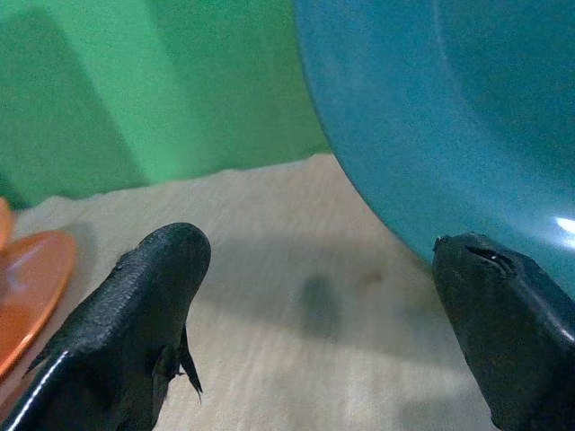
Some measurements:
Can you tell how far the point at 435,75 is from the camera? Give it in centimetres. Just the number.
15.3
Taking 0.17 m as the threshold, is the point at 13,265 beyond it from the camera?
Yes
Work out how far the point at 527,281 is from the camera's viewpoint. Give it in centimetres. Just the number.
6.8
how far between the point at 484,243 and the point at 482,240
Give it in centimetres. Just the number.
0.2
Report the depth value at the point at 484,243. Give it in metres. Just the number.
0.085
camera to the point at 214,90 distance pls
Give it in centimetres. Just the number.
30.4
